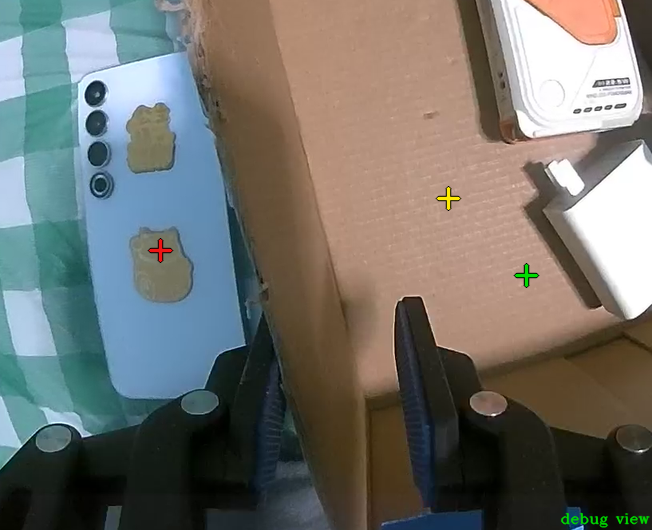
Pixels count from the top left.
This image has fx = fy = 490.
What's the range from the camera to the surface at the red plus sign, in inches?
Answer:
8.4 in
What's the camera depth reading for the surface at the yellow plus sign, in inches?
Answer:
7.9 in
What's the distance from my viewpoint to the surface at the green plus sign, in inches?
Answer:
8.0 in
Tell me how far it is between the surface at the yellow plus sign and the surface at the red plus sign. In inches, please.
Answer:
5.1 in
